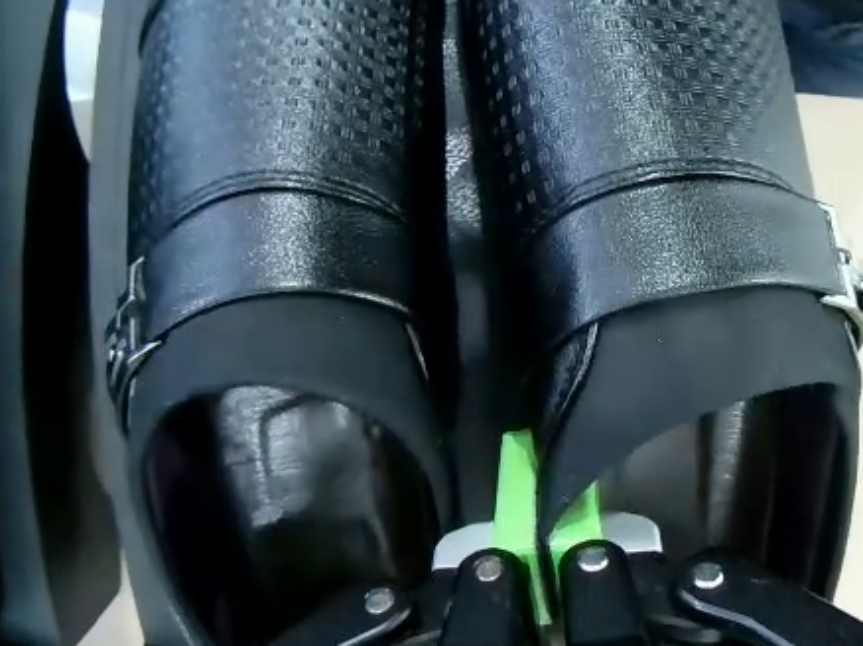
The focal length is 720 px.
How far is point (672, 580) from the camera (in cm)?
10.3
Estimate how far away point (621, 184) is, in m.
0.12
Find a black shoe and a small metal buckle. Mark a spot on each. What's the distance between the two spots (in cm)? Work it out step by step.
Black shoe: at (676, 280), depth ≈ 11.8 cm
Small metal buckle: at (850, 294), depth ≈ 12.6 cm
Gap in the image plane ≈ 3.5 cm
Depth gap = 12.6 - 11.8 = 0.8 cm
Straight-line distance = √(gap in the image plane² + depth gap²) = √(3.5² + 0.8²) = 3.6 cm
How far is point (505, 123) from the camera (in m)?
0.14
